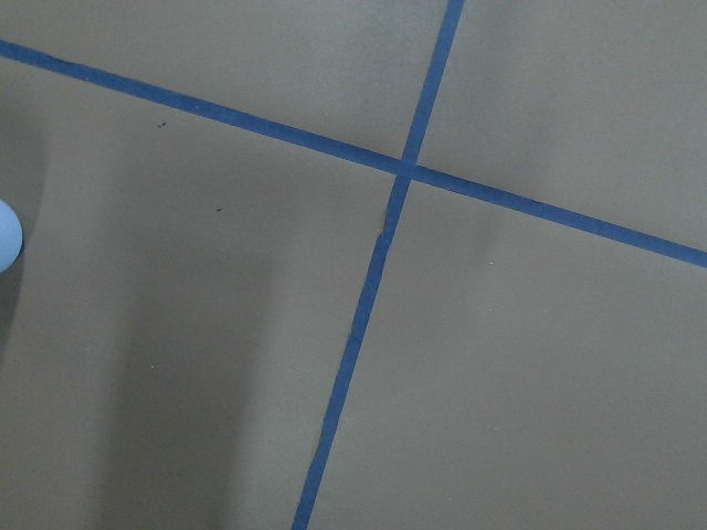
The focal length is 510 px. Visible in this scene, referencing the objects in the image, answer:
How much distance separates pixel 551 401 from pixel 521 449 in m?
0.039

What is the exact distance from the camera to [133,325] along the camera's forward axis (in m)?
0.331

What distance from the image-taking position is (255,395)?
33.7 cm

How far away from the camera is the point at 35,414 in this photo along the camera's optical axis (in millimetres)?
331

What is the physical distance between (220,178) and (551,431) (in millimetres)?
278

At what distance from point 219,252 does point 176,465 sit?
0.144 metres

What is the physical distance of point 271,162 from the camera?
330mm

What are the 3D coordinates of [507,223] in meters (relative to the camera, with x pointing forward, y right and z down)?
(0.338, 0.101, -0.026)

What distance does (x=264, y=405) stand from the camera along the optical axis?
33.8 centimetres

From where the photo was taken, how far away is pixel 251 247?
1.090 ft

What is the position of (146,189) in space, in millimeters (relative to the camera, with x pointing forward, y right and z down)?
(328, -134, -47)

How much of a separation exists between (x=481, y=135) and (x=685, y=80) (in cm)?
14.3

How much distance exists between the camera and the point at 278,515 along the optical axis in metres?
0.342

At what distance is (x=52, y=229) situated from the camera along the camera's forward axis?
12.84 inches

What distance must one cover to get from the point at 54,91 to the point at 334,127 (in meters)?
0.178

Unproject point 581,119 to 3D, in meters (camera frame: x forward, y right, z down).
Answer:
(0.337, 0.150, -0.095)

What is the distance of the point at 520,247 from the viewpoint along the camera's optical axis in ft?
1.114

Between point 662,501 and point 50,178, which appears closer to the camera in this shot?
point 50,178

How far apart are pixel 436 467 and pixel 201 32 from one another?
1.062ft
